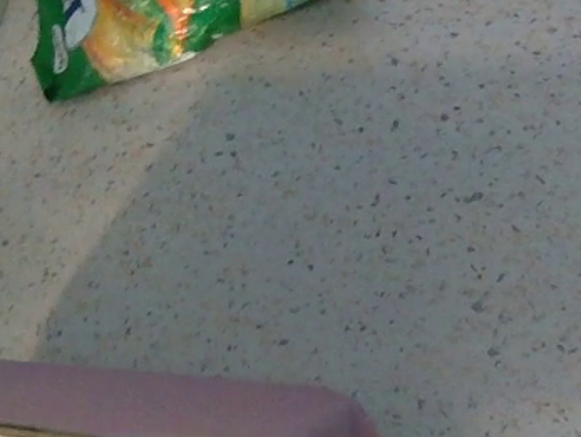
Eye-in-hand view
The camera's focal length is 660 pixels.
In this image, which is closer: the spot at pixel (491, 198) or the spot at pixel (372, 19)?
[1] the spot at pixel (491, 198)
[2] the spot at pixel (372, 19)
[1]

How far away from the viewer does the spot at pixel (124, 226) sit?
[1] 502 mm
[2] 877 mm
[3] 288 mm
[3]

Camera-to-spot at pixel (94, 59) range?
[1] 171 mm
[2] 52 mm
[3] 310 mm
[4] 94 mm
[3]

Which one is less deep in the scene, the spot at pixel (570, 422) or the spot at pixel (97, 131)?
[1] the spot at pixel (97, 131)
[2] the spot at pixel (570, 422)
[2]

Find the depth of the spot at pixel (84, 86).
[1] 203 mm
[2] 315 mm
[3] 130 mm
[2]

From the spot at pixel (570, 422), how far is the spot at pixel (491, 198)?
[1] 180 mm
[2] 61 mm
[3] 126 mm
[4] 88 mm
[4]

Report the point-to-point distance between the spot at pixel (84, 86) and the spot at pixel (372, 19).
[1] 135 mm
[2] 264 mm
[1]

